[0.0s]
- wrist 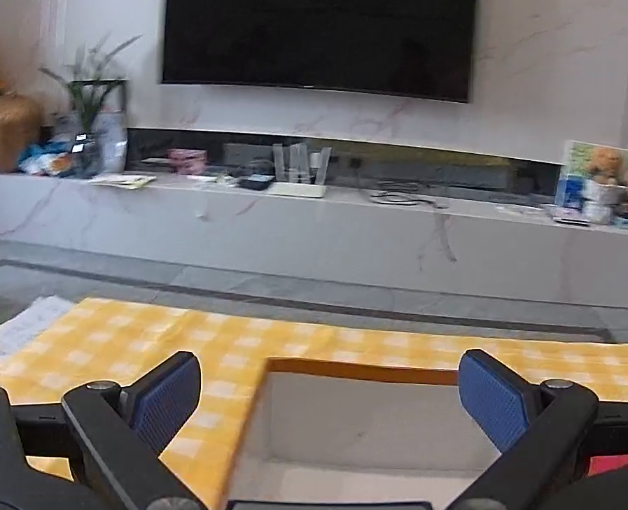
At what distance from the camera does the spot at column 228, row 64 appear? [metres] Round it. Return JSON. {"estimate_m": 1.8}
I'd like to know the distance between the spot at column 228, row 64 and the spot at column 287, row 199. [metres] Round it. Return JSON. {"estimate_m": 0.5}
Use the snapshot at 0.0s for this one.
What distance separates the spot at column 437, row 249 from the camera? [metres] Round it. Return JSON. {"estimate_m": 1.7}
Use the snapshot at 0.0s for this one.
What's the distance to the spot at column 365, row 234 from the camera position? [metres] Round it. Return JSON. {"estimate_m": 1.7}
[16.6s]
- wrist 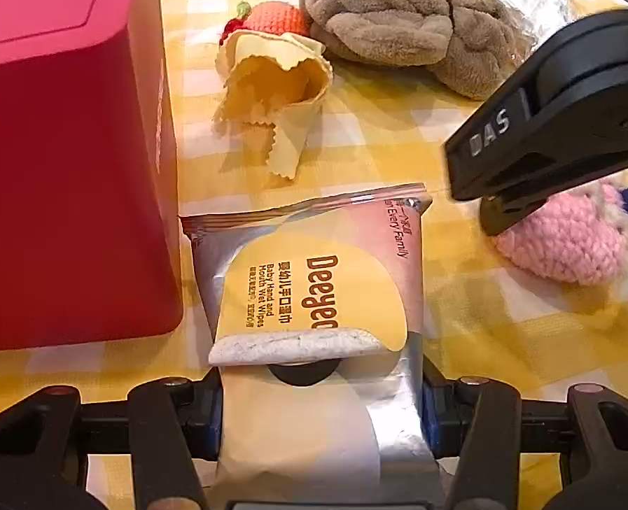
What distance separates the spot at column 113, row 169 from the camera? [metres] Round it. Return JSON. {"estimate_m": 0.1}
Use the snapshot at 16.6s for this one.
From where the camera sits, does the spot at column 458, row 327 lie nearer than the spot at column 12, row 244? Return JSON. {"estimate": false}
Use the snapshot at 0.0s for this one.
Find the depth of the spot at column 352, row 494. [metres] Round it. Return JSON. {"estimate_m": 0.4}
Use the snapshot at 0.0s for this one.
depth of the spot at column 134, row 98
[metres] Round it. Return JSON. {"estimate_m": 1.9}
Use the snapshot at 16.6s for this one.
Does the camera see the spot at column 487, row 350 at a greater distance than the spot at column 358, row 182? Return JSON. {"estimate": false}
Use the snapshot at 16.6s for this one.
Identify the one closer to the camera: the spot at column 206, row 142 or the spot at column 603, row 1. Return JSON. {"estimate": "spot at column 206, row 142"}
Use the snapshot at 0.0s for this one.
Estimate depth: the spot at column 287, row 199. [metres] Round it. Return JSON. {"estimate_m": 1.7}
